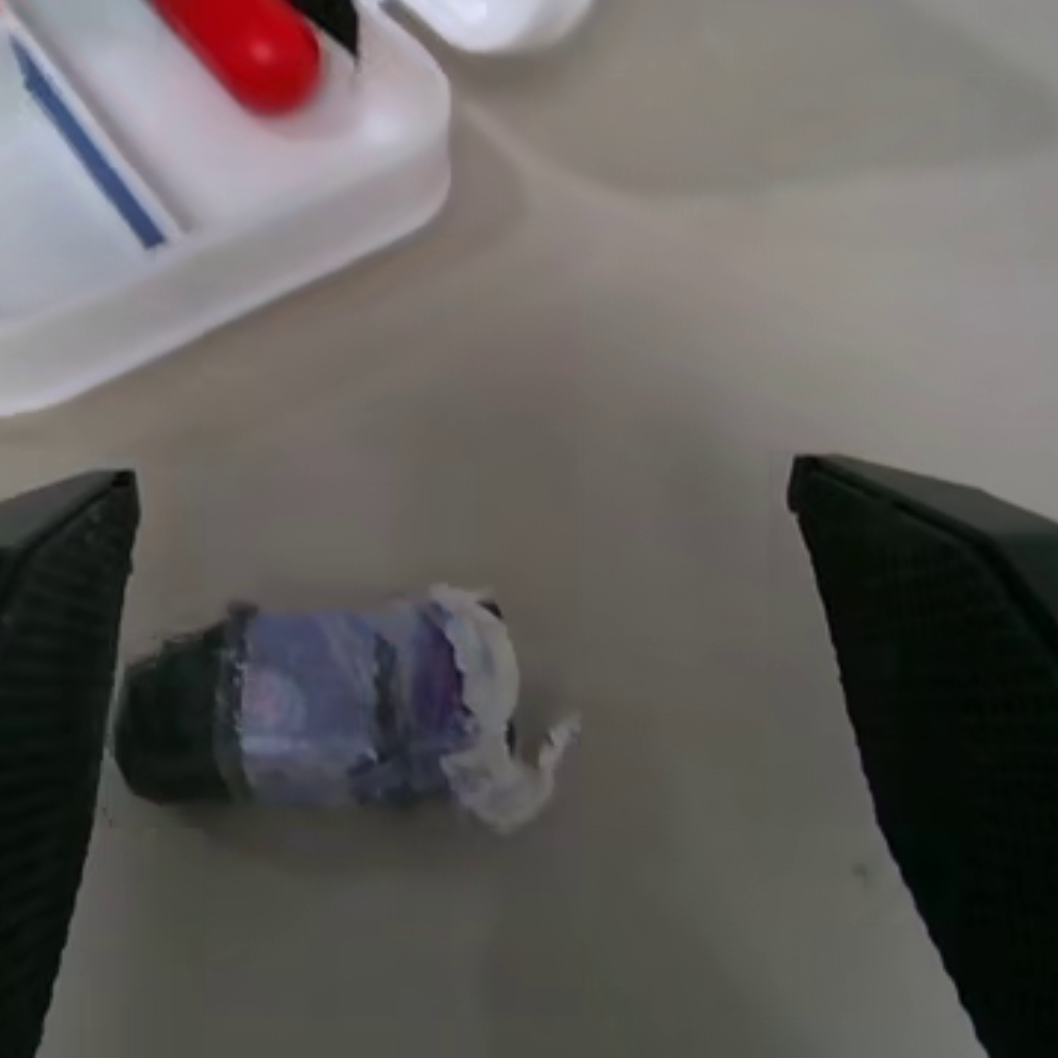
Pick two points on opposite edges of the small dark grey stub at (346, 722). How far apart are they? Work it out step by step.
Actual size ≈ 1.9 cm
Endpoints: (339, 806), (356, 610)
Apparent size = √((356 - 339)² + (806 - 610)²) = 197 px
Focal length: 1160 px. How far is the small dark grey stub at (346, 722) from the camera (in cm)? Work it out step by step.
Depth = focal length × actual size / apparent size = 1160 × 1.9 / 197 = 11.2 cm
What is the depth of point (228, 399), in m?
0.147
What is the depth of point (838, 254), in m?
0.162
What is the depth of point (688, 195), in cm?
16.9
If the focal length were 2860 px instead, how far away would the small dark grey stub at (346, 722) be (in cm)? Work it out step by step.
Depth = focal length × actual size / apparent size = 2860 × 1.9 / 197 = 27.6 cm
